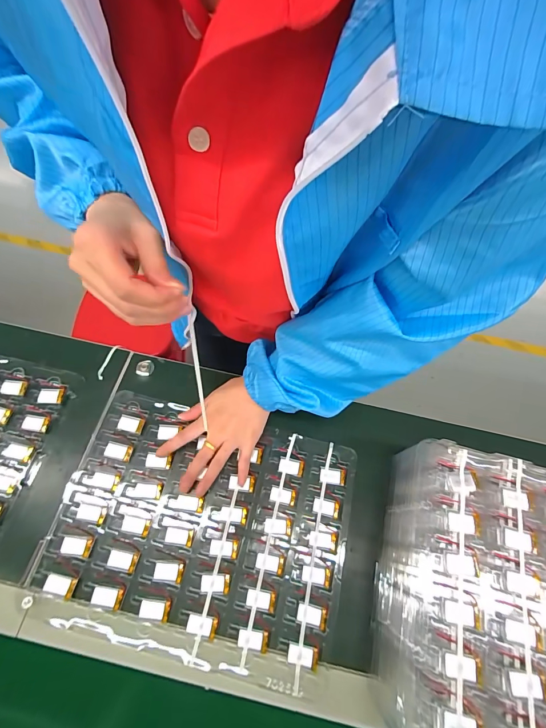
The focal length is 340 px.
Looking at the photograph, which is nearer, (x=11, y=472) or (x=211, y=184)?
(x=211, y=184)

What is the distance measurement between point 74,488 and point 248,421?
22.2cm

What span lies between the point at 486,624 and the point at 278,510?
0.718ft

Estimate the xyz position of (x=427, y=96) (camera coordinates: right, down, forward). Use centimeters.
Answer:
(5.4, -9.4, 11.8)

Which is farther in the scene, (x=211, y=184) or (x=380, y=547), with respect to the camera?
(x=380, y=547)

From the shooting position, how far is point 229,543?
0.39 m

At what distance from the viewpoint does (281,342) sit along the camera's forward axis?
14.65 inches

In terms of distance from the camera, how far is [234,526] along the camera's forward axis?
0.40 metres

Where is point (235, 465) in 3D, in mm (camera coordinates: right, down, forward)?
(-49, 130, 430)

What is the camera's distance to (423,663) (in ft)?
0.92

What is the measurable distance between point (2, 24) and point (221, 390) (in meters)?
0.35

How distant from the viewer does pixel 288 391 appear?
378 mm

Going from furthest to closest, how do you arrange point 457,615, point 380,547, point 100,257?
point 380,547, point 457,615, point 100,257

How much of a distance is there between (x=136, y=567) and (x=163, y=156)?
0.40 metres

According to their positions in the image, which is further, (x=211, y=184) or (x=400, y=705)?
(x=400, y=705)

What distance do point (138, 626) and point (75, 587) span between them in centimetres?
8.1

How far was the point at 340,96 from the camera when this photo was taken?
129 millimetres

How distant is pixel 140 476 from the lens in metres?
0.42

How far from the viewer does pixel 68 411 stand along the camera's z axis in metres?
0.45

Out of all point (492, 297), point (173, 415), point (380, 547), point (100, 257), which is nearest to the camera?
point (100, 257)

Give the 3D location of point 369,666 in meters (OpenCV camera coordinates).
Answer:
(0.100, 0.313, 0.348)

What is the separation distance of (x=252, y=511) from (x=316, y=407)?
0.15m

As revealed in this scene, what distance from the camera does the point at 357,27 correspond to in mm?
118
